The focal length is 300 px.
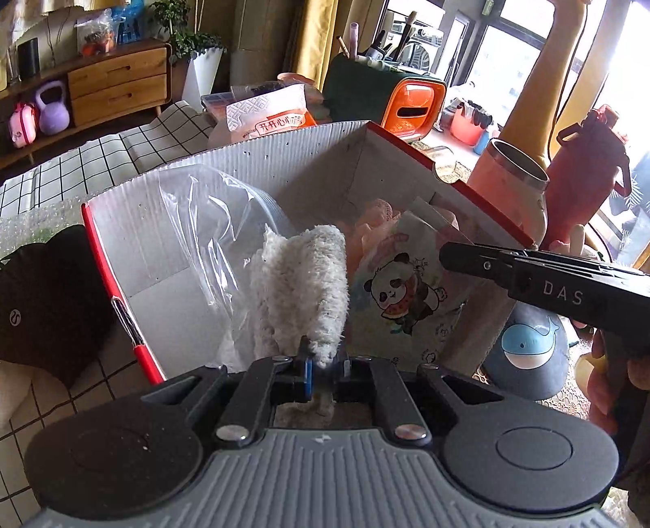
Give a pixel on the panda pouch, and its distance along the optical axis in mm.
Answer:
(400, 295), 210 mm

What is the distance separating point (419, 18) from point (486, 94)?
3.953 feet

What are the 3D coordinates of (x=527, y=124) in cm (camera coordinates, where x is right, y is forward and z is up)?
(66.7, 73.9, 47.6)

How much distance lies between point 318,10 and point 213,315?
5.122ft

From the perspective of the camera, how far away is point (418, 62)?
5.537 ft

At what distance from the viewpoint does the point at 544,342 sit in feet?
0.86

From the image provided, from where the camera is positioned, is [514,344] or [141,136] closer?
[514,344]

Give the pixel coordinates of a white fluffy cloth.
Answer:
(303, 291)

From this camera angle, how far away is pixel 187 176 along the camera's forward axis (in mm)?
197

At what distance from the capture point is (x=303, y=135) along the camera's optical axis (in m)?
0.26

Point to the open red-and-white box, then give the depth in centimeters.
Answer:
[260,163], 24.3 centimeters

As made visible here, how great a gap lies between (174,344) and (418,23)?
2182 mm

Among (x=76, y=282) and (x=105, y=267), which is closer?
(x=105, y=267)

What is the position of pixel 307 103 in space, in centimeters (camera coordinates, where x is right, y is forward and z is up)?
(-2.4, 44.0, 27.0)

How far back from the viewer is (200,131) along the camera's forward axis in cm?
40.4

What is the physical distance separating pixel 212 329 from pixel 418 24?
2.16 m

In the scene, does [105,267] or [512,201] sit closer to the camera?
[105,267]

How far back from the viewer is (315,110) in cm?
45.7

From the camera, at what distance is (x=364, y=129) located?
0.981 feet

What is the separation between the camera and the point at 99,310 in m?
0.19
